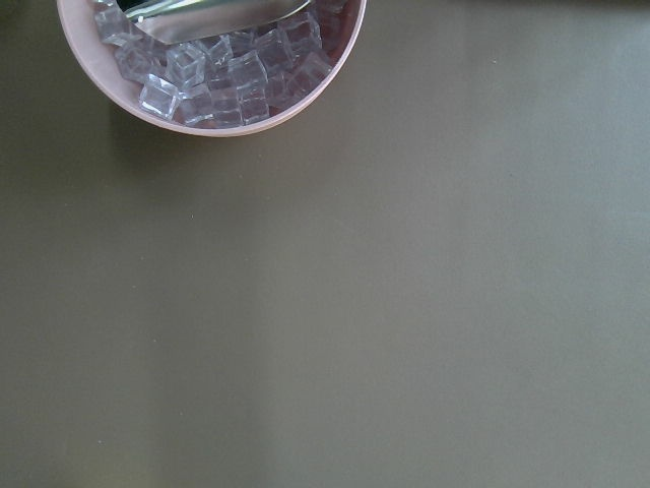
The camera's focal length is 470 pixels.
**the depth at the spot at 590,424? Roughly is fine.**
16 in.

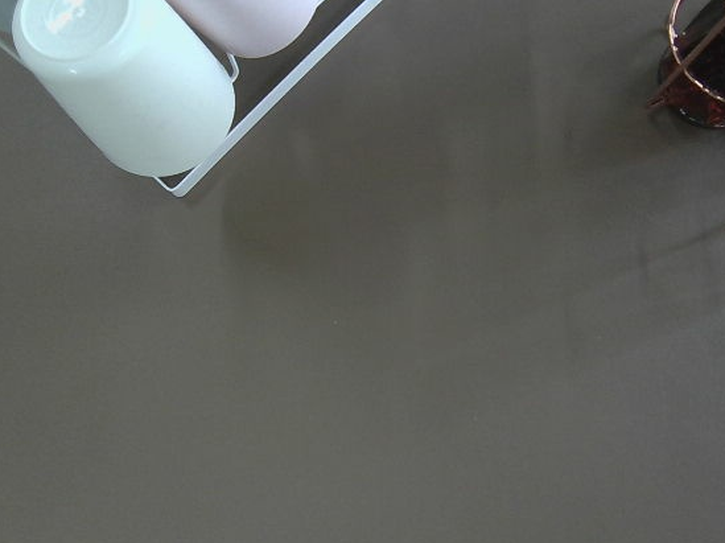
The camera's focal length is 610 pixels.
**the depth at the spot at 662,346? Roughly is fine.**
14 in.

